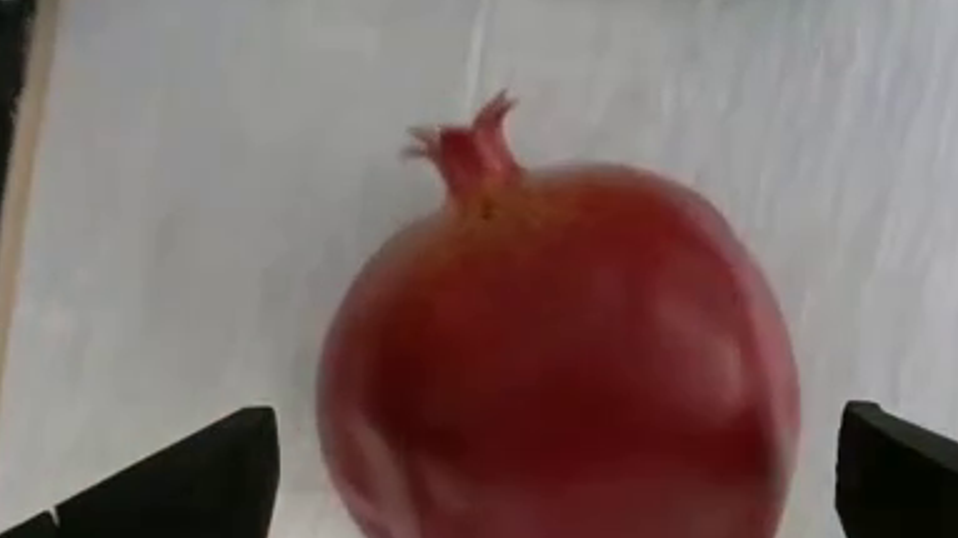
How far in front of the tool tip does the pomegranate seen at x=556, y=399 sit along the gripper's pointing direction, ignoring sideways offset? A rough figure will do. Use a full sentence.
Depth-wise, along the approach, the pomegranate seen at x=556, y=399 lies in front of the fingers by 7 mm.

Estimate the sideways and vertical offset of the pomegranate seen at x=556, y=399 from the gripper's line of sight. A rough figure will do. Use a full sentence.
The in-plane displacement between the gripper axis and the pomegranate seen at x=556, y=399 amounts to 2 mm left and 4 mm up.

